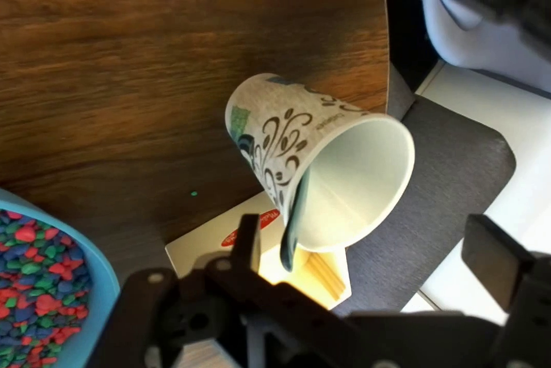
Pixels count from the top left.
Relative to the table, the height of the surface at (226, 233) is 21 mm.
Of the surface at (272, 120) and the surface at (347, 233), the surface at (347, 233) is higher.
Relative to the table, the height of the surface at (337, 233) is 104 mm.
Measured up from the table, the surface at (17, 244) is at 41 mm.
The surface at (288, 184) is 106 mm above the table.
